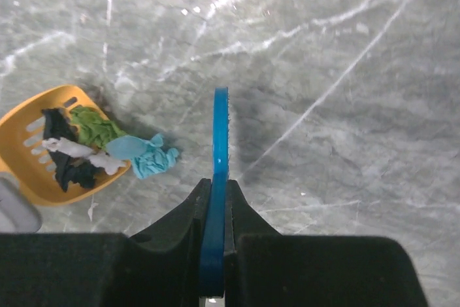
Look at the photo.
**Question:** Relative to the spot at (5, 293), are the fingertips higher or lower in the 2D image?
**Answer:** higher

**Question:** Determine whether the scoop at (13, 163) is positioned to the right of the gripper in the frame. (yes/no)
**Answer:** no

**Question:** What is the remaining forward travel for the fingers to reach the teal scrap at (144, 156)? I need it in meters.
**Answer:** ~0.079 meters

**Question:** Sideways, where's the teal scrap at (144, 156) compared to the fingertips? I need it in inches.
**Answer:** left: 2.9 inches

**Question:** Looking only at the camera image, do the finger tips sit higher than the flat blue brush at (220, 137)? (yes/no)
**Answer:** no

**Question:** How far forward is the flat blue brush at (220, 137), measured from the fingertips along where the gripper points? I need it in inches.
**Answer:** ~0.6 inches

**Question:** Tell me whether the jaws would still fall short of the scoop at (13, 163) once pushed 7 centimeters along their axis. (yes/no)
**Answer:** yes

